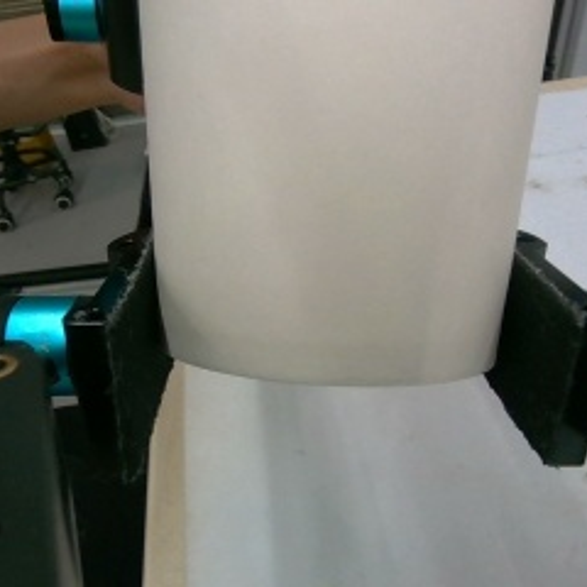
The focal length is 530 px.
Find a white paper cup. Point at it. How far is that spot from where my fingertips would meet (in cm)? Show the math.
Where the fingertips would meet: pixel (320, 323), depth ≈ 11.2 cm
White paper cup: pixel (341, 108), depth ≈ 5.7 cm
Ahead = object depth - fingertip depth = 5.7 - 11.2 = -5.5 cm
Right of the fingertips ≈ -0.2 cm
Down from the fingertips ≈ -2.6 cm
Distance = √(ahead² + right² + down²) = √((-5.5)² + (-0.2)² + (-2.6)²) = 6.1 cm
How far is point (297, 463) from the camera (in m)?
0.20
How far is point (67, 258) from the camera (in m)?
1.62
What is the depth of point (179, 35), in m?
0.06
